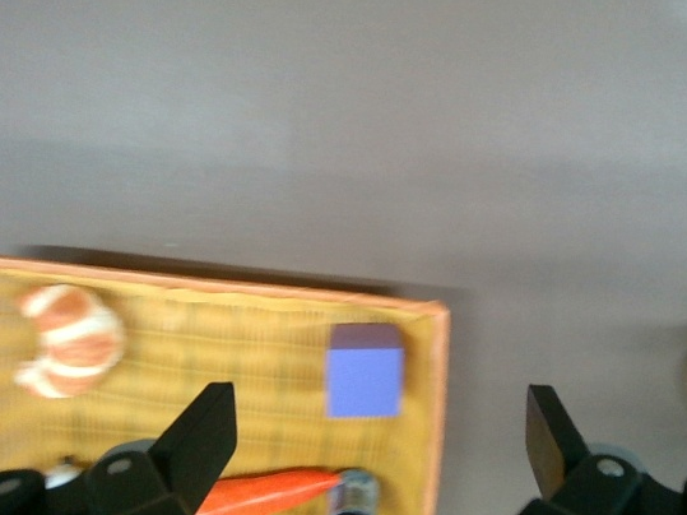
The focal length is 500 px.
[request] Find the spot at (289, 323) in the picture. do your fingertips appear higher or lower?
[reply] Lower.
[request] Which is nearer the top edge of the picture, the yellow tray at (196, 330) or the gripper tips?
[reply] The yellow tray at (196, 330).
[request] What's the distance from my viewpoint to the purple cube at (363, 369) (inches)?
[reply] 15.8 inches.
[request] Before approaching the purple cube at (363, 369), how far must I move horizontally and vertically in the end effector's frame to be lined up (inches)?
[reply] 1.2 inches to the left; 2.9 inches down.
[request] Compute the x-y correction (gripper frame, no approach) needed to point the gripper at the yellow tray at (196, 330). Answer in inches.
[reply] 7.4 inches to the left; 2.3 inches down.
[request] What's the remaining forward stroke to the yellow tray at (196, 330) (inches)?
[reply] 11.1 inches.
